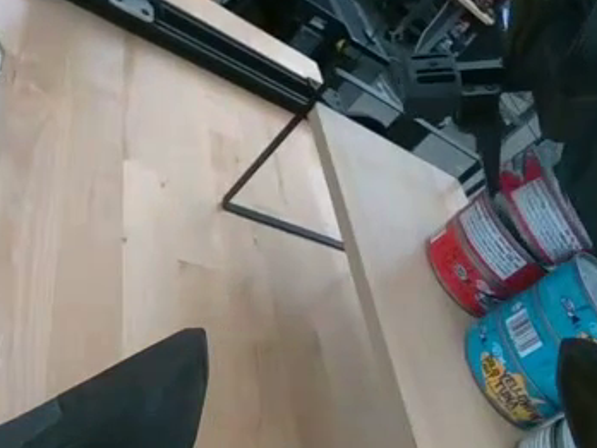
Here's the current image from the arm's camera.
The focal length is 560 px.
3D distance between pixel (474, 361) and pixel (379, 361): 8 centimetres
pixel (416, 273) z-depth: 40 centimetres
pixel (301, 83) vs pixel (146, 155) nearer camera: pixel (146, 155)
